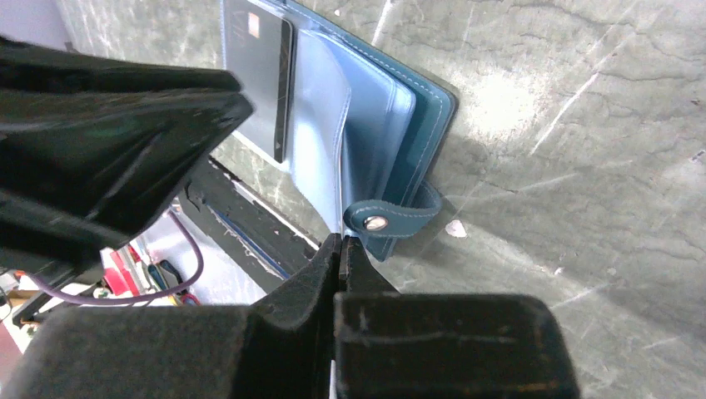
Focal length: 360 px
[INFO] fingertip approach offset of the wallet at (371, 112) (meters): 0.044
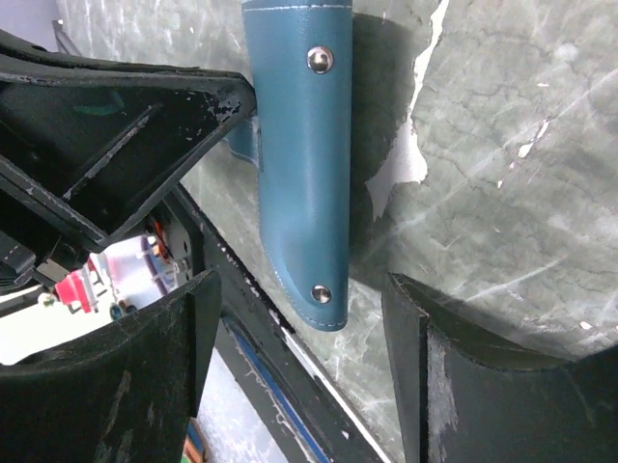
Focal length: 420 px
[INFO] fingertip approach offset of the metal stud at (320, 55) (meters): 0.024
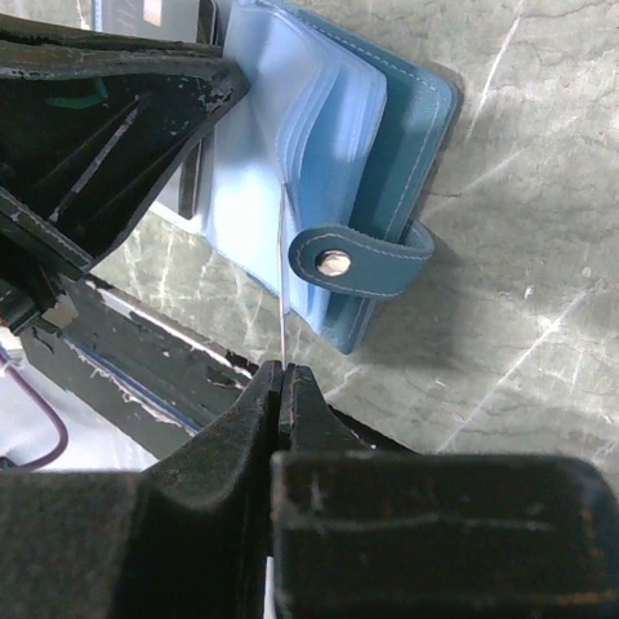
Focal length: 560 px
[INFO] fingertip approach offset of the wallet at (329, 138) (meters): 0.056
